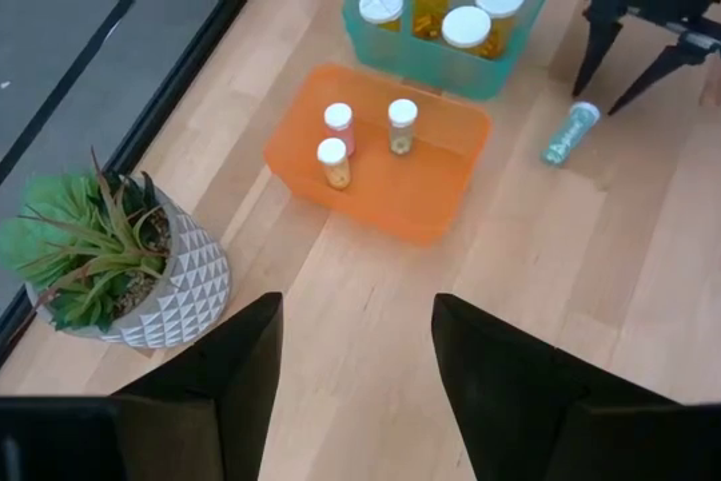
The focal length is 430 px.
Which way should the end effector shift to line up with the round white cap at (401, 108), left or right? Should be right.
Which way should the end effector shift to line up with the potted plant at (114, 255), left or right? Should be left.
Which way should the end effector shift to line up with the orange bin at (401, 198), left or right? Should be right.
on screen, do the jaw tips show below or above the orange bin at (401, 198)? In the image, the jaw tips are below the orange bin at (401, 198).
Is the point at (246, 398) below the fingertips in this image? Yes.
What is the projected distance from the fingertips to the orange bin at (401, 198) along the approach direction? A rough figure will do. 34 centimetres from the fingertips.
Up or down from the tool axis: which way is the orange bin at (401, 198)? It's down.
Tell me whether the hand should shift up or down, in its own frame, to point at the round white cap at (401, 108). Move up.
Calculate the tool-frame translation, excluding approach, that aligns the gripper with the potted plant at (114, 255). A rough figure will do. Move 15 centimetres left and 5 centimetres down.
